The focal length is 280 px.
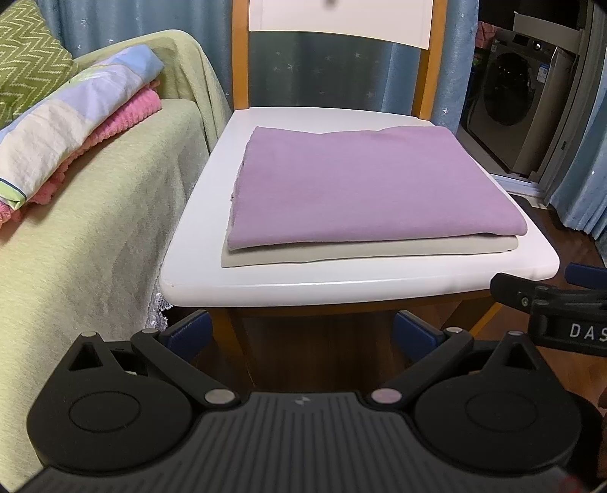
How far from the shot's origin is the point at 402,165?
0.872 feet

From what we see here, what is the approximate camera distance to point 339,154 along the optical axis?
275 millimetres

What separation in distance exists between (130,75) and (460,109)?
86.6cm

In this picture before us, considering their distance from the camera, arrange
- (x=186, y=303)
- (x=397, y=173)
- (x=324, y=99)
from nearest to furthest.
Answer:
(x=186, y=303), (x=397, y=173), (x=324, y=99)

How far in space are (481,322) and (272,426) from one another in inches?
16.15

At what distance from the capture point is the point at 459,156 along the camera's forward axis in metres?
0.285

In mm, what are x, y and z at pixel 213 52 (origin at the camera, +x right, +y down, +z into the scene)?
(-250, -528, 602)

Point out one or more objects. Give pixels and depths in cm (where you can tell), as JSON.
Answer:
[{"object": "patchwork cloth", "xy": [72, 114]}, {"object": "wooden chair", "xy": [266, 284], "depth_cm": 19.4}, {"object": "green cover", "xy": [95, 228], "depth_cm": 28.3}, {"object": "pink towel", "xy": [133, 114], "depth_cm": 41.5}, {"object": "folded beige garment", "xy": [342, 252], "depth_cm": 20.5}, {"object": "folded purple garment", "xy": [364, 182], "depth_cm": 24.0}]

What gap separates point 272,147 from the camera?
0.272 metres

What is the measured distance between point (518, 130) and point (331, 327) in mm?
1579

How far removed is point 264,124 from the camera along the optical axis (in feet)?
1.286

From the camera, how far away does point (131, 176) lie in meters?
0.358

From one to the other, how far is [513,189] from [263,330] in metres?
1.410

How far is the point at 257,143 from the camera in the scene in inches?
10.77

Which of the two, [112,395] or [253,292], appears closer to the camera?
[112,395]

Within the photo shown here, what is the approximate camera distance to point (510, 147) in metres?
1.317

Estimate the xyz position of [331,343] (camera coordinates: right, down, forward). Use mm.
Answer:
(57, 216, 619)

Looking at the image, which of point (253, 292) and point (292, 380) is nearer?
point (253, 292)
